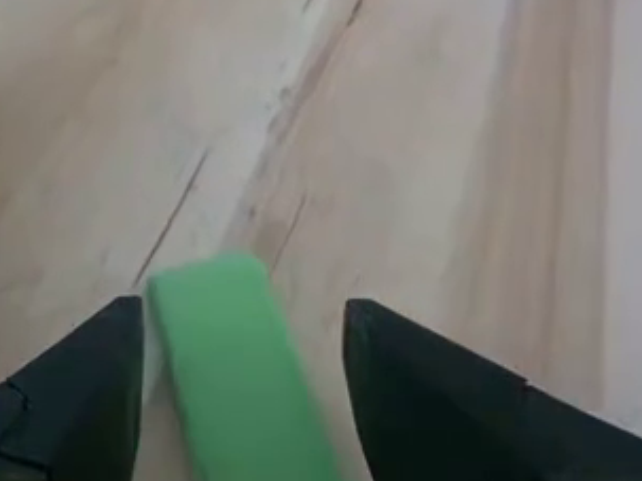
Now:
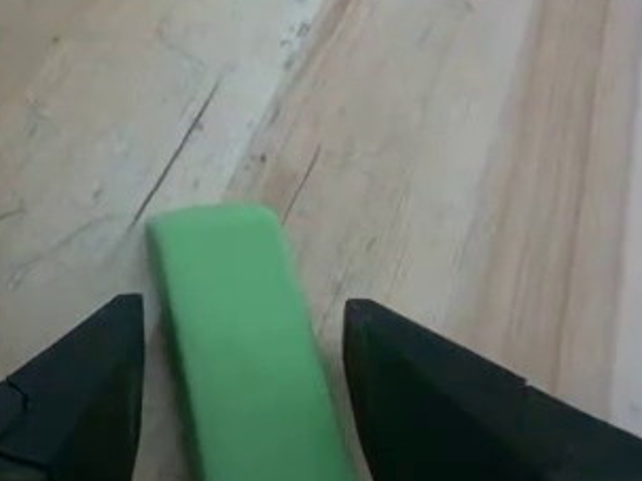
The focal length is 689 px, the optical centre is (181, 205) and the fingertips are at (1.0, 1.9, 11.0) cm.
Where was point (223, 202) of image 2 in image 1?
[218, 255]
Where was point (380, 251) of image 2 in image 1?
[366, 285]
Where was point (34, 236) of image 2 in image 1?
[49, 298]
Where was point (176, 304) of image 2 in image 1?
[175, 348]
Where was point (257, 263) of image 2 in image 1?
[247, 307]
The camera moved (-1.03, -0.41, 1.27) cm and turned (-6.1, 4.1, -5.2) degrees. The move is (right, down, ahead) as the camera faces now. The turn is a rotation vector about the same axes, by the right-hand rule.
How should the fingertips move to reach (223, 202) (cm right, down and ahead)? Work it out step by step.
In image 1: (218, 255)
Lens distortion: small
Without the rotation = (218, 255) rotated by (6.1, -4.1, 5.2) degrees = (167, 183)
Shift in x = 167 - 223 = -56 px
Pixels from centre = 167 - 181 = -14 px
Depth = (focal length * move right - pixels from centre * move ahead) / shift = (689 * (-1.03) - (-14) * 1.27) / (-56) = (-709.67 - (-17.78)) / (-56) = -691.89 / (-56) = 12.4 cm
Right of the camera = (x - centre x) * depth / focal length = (223 - 181) * 12.4 / 689 = 0.8 cm
Down from the camera = (y - centre y) * depth / focal length = (202 - 205) * 12.4 / 689 = -0.1 cm
From the fingertips = (right, down, depth) - fingertips = (0.8, -0.1, 12.4) - (1.0, 1.9, 11.0) = (-0.2, -2.0, 1.4) cm
Between the fingers? no
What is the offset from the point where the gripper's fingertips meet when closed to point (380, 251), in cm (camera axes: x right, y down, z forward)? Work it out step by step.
In image 1: (366, 285)
Lens distortion: small
Without the rotation = (366, 285) rotated by (6.1, -4.1, 5.2) degrees = (308, 224)
Shift in x = 308 - 380 = -72 px
Pixels from centre = 308 - 181 = 127 px
Depth = (focal length * move right - pixels from centre * move ahead) / shift = (689 * (-1.03) - 127 * 1.27) / (-72) = (-709.67 - 161.29) / (-72) = -870.96 / (-72) = 12.1 cm
Right of the camera = (x - centre x) * depth / focal length = (380 - 181) * 12.1 / 689 = 3.5 cm
Down from the camera = (y - centre y) * depth / focal length = (251 - 205) * 12.1 / 689 = 0.8 cm
From the fingertips = (right, down, depth) - fingertips = (3.5, 0.8, 12.1) - (1.0, 1.9, 11.0) = (2.5, -1.1, 1.1) cm
Between the fingers? maybe
